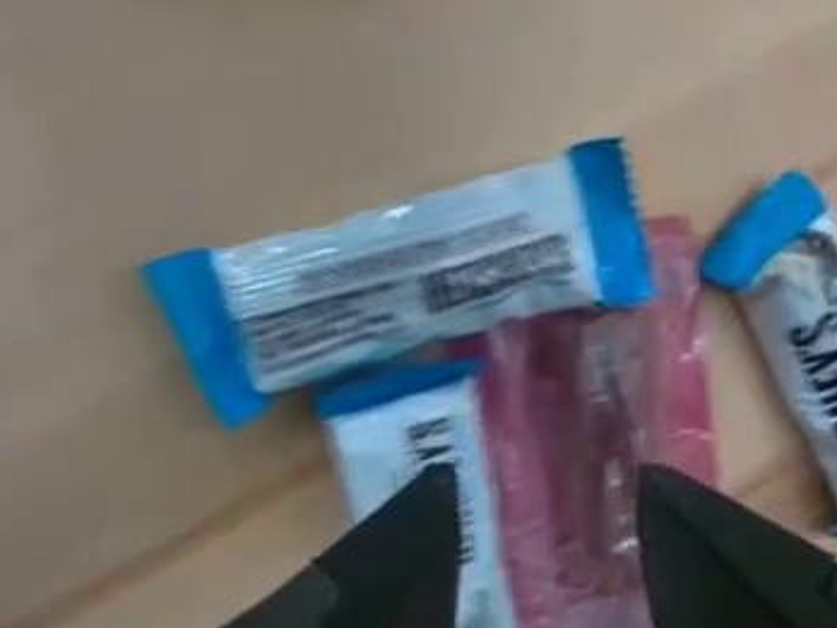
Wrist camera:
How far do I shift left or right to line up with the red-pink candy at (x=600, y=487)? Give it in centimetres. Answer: 1.6 cm to the right to line up with the red-pink candy at (x=600, y=487).
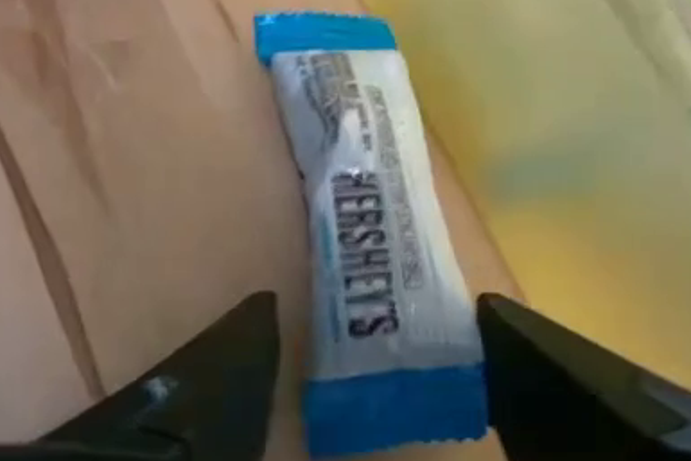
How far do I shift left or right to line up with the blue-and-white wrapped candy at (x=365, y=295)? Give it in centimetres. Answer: 0.5 cm to the left to line up with the blue-and-white wrapped candy.
